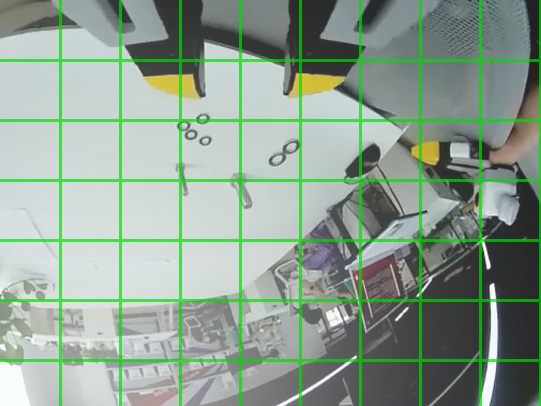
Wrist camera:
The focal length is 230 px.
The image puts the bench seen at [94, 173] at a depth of 0.28 m.
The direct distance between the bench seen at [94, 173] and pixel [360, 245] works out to 2.70 m.
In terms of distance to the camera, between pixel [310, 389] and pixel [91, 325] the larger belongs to pixel [310, 389].
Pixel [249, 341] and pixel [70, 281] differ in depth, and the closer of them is pixel [70, 281].
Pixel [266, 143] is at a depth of 0.39 m.
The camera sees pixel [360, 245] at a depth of 2.56 m.
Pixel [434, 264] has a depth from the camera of 4.29 m.
